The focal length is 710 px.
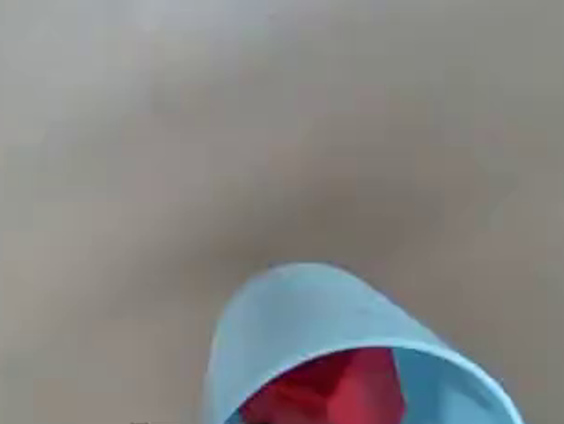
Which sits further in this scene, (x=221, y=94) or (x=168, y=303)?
(x=168, y=303)

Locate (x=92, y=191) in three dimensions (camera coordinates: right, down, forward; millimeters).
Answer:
(-93, -10, 346)

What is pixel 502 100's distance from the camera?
0.351 meters

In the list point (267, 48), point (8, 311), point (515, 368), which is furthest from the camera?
point (515, 368)

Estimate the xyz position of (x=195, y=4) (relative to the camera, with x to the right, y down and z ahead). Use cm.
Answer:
(-4.0, -9.5, 32.6)

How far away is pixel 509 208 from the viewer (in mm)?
366

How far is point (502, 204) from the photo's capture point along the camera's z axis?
0.365m

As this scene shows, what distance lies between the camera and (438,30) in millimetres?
339

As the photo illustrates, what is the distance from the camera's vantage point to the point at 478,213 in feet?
1.200

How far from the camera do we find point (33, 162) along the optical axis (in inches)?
13.35

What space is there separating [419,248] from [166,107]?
0.146m

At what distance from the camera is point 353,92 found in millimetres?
343

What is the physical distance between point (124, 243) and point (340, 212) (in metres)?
0.110

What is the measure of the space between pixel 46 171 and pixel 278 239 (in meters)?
0.119

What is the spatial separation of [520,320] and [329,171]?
0.134 metres

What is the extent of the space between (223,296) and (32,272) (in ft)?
0.322

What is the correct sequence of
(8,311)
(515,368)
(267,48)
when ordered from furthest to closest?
(515,368) → (8,311) → (267,48)

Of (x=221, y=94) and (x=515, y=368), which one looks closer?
(x=221, y=94)

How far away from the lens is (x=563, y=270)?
1.242 feet

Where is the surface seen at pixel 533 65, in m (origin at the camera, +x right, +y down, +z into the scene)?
(0.120, -0.070, 0.347)

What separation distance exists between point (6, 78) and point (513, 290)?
27.6 centimetres

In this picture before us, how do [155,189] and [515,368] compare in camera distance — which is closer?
[155,189]

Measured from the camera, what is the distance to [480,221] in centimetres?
36.7
